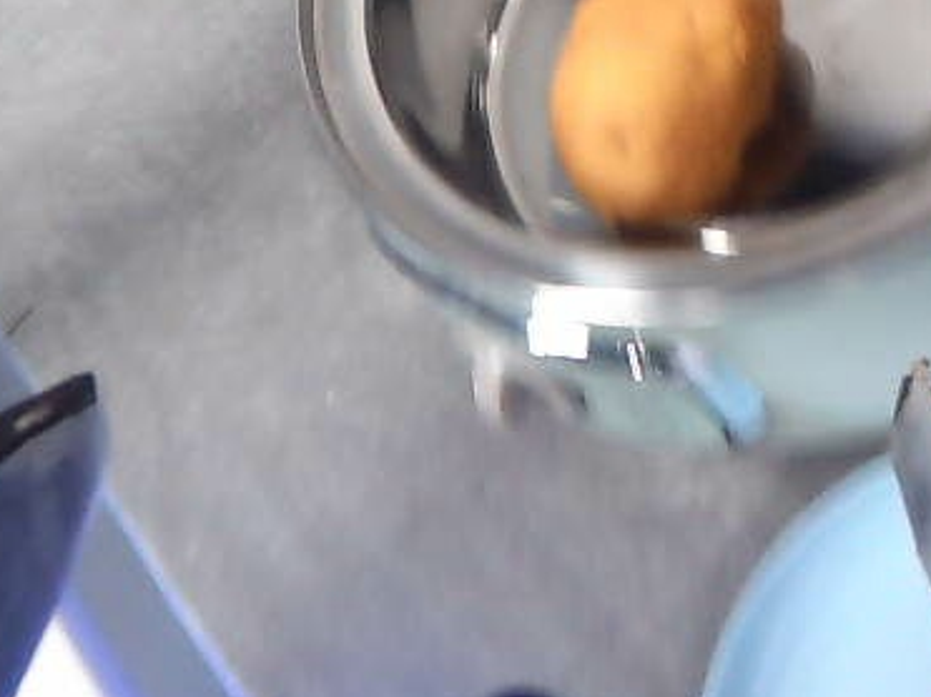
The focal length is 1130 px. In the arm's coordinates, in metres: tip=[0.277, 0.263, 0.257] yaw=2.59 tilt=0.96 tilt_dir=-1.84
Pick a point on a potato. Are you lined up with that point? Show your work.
Potato: at (668, 73)
Spot straight below the gripper: (797, 671)
Error right in the picture ≈ -0.003 m
Error up in the picture ≈ 0.140 m
Picture right, in the arm's axes = (cos(yaw), sin(yaw)) = (cos(2.59), sin(2.59)) = (-0.852, 0.524)
Picture up, in the arm's axes = (-sin(yaw), cos(yaw)) = (-0.524, -0.852)
Move = error right · picture right + error up · picture up = -0.003 · (-0.852, 0.524) + 0.140 · (-0.524, -0.852) = (-0.071, -0.121) m
Target = tip + move = (0.277, 0.263) + (-0.071, -0.121) = (0.206, 0.142) m
Length of the move = √((-0.071)² + (-0.121)²) = 0.140 m
Lined up (within 0.02 m)? 0.140 ≥ 0.02, so no
